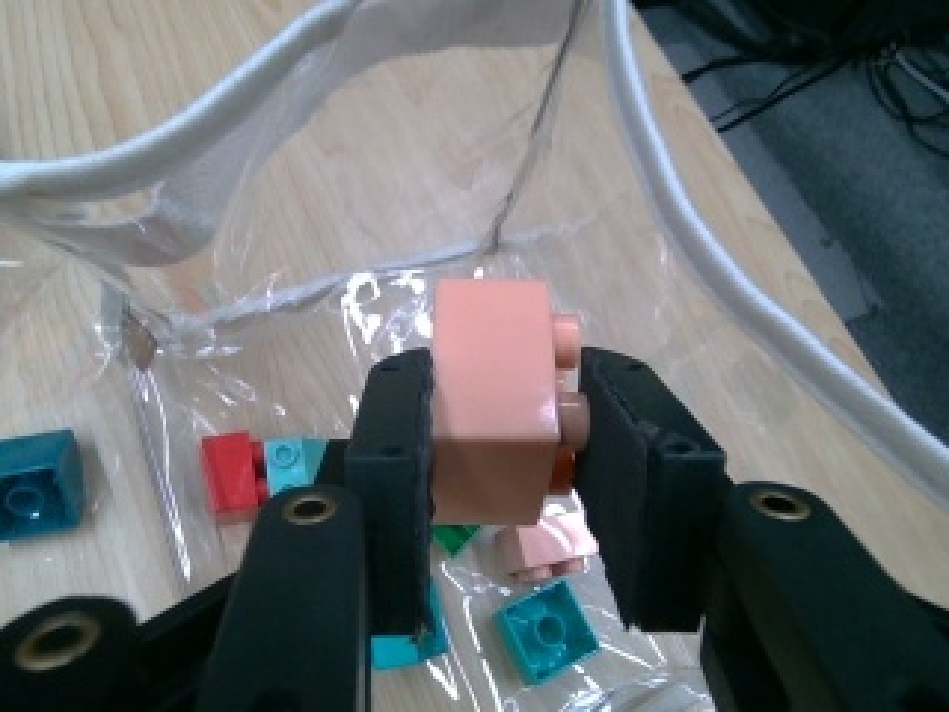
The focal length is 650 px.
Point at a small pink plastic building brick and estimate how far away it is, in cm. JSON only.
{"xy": [508, 416], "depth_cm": 9.5}
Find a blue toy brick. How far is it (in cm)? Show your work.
Position in the image: (25, 482)
Edges: (17, 440), (35, 533)
Size in the image = √((35 − 17)² + (533 − 440)²) = 95 px
Real size ≈ 3.8 cm
Depth = focal length × real size / size in the image = 650 × 3.8 / 95 = 26.0 cm
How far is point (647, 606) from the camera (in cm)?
7.8
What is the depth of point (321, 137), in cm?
36.7
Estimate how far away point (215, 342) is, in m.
0.31
